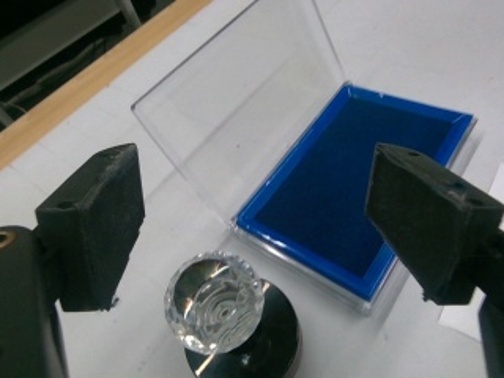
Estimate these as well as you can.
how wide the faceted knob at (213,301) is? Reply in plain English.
The estimated width of the faceted knob at (213,301) is 3.2 cm.
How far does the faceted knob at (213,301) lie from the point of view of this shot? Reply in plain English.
The faceted knob at (213,301) sits 11.3 cm from the camera.
